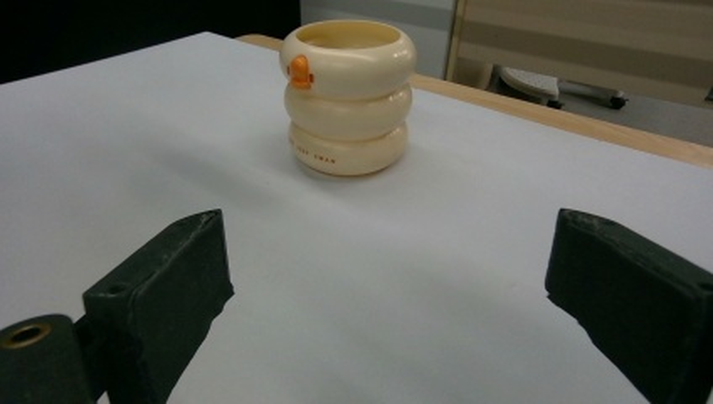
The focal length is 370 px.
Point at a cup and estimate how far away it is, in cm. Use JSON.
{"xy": [348, 95], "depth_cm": 25.0}
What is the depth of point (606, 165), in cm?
31.6
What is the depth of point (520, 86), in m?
1.795
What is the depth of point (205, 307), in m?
0.080
